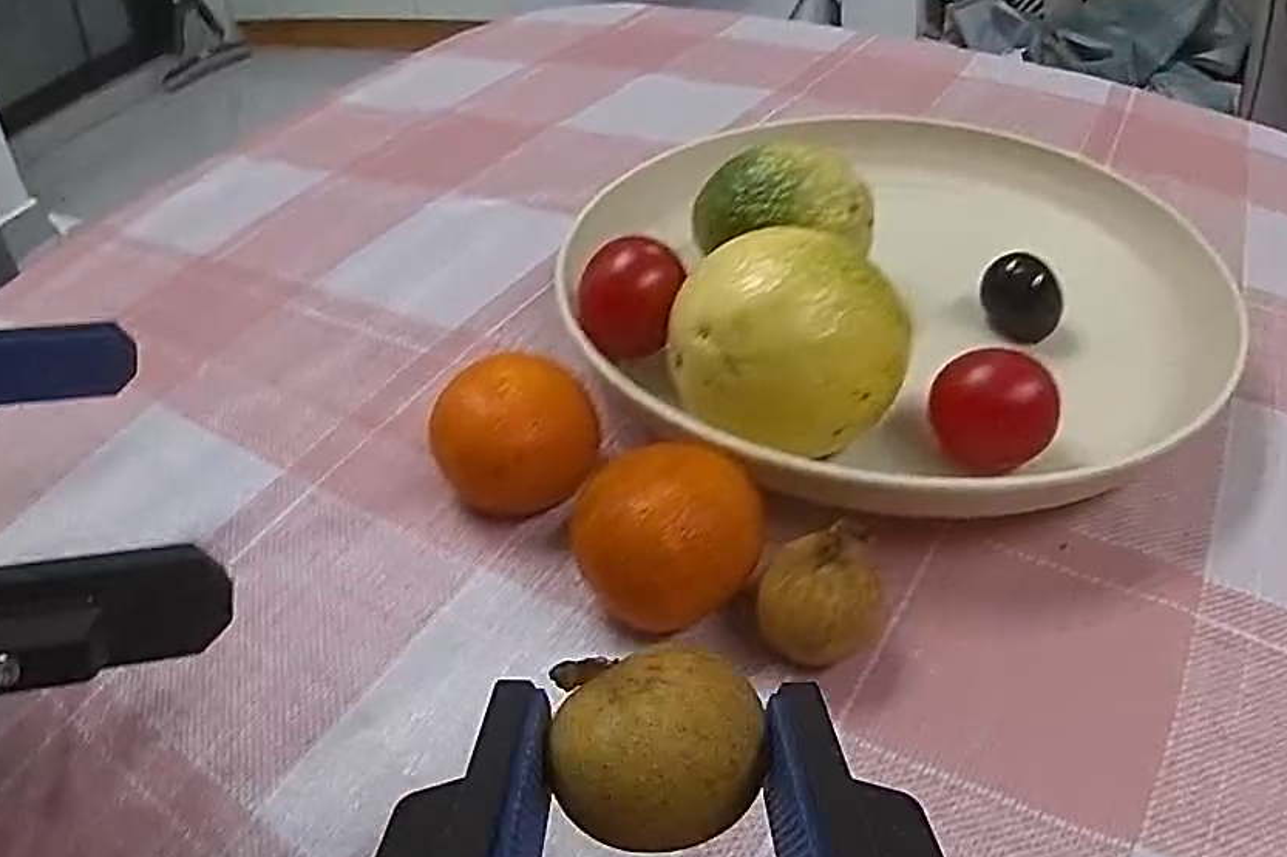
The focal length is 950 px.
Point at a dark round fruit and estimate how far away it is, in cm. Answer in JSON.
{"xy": [1018, 298], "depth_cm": 23.7}
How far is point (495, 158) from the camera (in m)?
0.395
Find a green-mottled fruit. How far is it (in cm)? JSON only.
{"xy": [781, 201], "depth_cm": 24.9}
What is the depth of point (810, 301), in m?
0.192
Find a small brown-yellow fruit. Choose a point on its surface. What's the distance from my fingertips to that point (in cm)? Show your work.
Where the fingertips would meet: pixel (659, 742), depth ≈ 12.9 cm
Small brown-yellow fruit: pixel (657, 768), depth ≈ 10.7 cm
Forward = object depth - fingertip depth = 10.7 - 12.9 = -2.2 cm
Right of the fingertips ≈ 0.0 cm
Down from the fingertips ≈ -0.3 cm
Total distance = sqrt(forward^2 + right^2 + down^2) = sqrt((-2.2)^2 + 0.0^2 + (-0.3)^2) = 2.2 cm
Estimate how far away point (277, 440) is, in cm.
26.5
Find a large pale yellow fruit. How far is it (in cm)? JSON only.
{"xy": [787, 338], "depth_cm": 19.1}
